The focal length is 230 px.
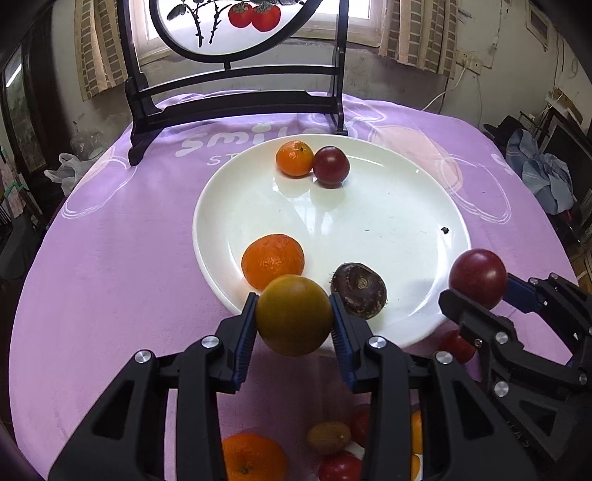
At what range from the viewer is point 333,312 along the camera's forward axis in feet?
0.338

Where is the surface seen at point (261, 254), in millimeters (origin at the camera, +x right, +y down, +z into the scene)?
(-21, 7, 147)

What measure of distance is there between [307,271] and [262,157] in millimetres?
144

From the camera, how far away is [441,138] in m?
0.327

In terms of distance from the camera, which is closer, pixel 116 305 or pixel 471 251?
pixel 471 251

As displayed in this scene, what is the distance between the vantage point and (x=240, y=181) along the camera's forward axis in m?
0.228

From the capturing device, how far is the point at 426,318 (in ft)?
0.437

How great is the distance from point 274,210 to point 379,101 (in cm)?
40.4

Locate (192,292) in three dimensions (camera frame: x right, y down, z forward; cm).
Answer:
(-8.2, 4.0, 17.1)

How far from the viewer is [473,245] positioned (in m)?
0.201

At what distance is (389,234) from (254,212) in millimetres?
133

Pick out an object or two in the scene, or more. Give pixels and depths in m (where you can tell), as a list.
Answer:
- dark wrinkled fruit (358, 291): 0.142 m
- purple tablecloth (93, 266)
- small plum (330, 165): 0.221 m
- white plate (407, 192): 0.235 m

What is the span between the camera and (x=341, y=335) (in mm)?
86

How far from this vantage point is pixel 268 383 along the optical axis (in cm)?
13.3

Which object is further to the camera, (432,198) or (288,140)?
(288,140)

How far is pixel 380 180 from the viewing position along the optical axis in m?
0.248

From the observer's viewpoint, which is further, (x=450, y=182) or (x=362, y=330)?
(x=450, y=182)

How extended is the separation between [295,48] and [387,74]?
0.404 m
